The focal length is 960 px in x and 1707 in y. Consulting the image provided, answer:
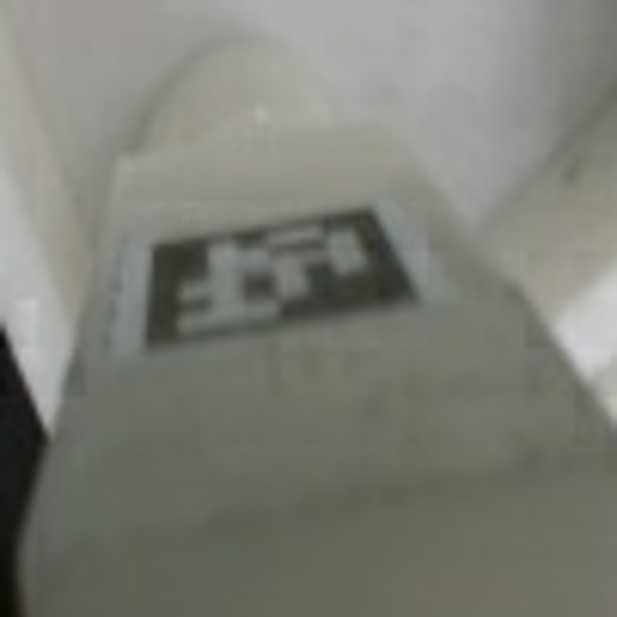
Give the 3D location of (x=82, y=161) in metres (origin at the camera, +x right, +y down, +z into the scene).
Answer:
(-0.032, -0.012, 0.136)

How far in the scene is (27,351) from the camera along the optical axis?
0.373 feet

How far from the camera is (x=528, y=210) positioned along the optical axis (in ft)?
0.479

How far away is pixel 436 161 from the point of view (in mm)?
146

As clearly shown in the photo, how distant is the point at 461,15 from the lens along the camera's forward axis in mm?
142

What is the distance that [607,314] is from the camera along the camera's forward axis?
12.7 centimetres

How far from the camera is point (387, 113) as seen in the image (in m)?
0.143

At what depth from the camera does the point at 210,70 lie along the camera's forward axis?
13.5cm

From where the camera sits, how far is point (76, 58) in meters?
0.134

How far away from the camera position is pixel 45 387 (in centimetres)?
11.5
